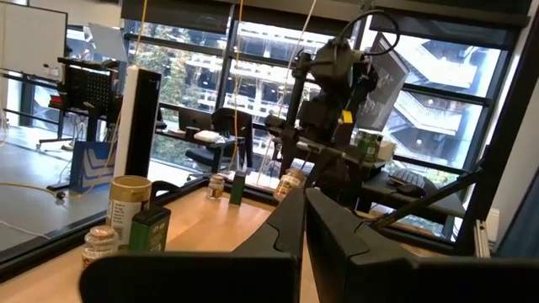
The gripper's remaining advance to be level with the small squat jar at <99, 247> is 0.201 m.
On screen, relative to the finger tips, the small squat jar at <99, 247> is lower.
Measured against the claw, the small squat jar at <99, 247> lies left.
